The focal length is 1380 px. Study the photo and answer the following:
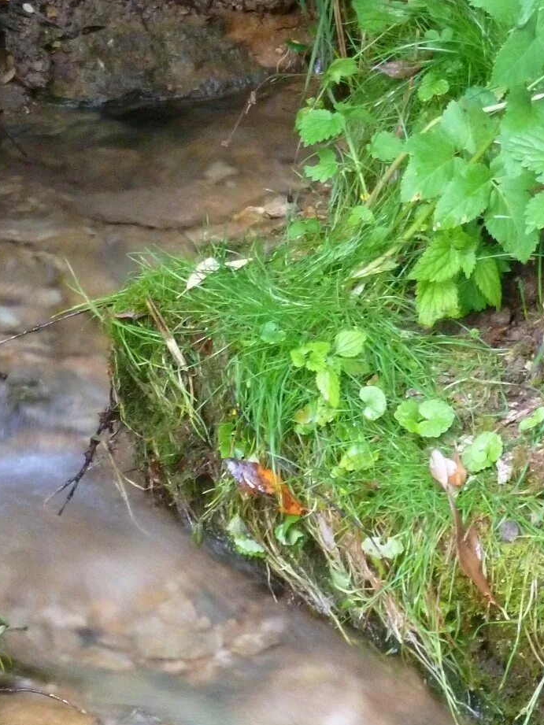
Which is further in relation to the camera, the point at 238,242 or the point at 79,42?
the point at 79,42

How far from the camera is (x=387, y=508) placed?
9.81 feet

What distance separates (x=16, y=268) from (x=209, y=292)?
93cm

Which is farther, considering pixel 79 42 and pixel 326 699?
pixel 79 42

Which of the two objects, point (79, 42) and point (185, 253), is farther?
point (79, 42)

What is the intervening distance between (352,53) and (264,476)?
157 cm

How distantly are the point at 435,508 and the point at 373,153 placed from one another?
971mm

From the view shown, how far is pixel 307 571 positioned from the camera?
327cm

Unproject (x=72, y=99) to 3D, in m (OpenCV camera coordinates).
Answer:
(-0.69, -0.90, 5.00)

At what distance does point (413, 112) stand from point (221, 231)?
0.78 m

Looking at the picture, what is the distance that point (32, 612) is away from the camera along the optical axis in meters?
3.34

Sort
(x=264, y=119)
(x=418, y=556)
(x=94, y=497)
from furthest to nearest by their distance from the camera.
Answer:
(x=264, y=119), (x=94, y=497), (x=418, y=556)

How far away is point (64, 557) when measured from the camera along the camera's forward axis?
3524 millimetres

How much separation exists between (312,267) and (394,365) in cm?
40

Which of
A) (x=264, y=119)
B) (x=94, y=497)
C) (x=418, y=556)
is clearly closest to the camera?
(x=418, y=556)

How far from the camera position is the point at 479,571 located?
283 centimetres

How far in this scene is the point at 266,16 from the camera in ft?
16.5

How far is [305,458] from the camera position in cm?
317

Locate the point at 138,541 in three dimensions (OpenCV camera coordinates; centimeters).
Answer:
(-35, 47, 362)

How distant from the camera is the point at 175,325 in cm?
354

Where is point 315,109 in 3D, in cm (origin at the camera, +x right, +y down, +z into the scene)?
(11, -64, 364)

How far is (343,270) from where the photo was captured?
3438 mm

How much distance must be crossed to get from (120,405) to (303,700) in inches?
39.7
